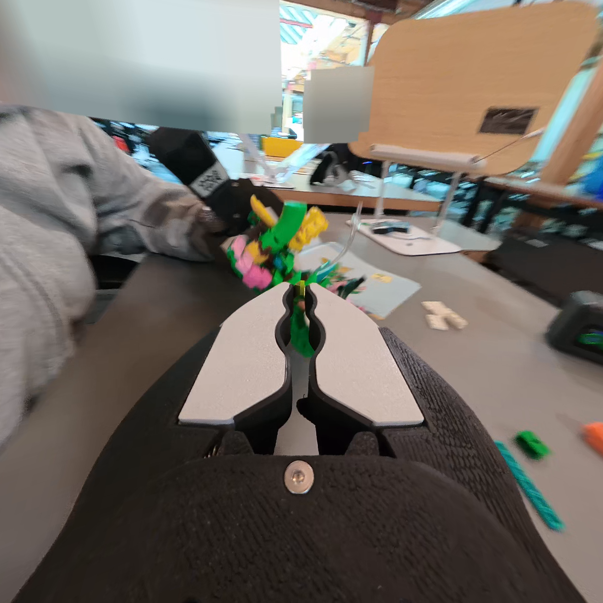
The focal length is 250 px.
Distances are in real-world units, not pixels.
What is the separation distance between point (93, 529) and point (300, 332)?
119mm

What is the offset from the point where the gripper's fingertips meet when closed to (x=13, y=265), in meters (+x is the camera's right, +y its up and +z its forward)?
(-0.186, 0.015, 0.020)

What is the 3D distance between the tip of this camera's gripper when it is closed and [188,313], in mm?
183

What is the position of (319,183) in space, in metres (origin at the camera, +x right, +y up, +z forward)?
(0.061, 0.394, 0.843)

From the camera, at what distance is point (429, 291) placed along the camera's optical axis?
37.1 cm

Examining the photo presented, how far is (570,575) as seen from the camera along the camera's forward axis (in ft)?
0.419

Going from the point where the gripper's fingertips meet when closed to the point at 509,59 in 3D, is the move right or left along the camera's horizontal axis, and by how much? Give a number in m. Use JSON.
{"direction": "right", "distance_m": 0.334}

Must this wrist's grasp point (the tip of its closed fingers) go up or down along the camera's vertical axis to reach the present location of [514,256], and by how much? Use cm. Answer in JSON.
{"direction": "up", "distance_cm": 8.4}

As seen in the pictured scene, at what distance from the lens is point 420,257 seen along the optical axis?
0.486 meters

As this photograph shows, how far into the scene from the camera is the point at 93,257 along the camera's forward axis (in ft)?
1.225

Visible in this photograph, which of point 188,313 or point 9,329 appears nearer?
point 9,329

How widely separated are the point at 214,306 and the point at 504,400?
0.296 m

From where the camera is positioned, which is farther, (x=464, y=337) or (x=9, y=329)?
(x=464, y=337)

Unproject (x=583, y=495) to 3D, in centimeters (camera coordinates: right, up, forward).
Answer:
(17.8, -12.2, 16.0)

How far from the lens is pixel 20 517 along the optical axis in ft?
0.417

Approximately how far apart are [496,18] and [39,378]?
2.466 ft

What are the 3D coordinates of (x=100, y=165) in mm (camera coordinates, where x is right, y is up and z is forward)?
(-239, 161, 300)

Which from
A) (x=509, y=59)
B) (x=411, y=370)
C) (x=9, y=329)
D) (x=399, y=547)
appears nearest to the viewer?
(x=399, y=547)

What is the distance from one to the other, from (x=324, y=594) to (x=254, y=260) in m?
0.150

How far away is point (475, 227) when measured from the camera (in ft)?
6.903

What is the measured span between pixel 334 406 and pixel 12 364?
21.2cm

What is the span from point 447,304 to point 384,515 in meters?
0.356

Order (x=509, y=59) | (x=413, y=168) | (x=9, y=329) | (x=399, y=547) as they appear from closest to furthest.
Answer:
(x=399, y=547), (x=9, y=329), (x=509, y=59), (x=413, y=168)

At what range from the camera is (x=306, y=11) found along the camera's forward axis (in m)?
4.674

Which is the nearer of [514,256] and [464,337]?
[464,337]

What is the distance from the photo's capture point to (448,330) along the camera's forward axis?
296 millimetres

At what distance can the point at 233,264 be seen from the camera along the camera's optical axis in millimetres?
164
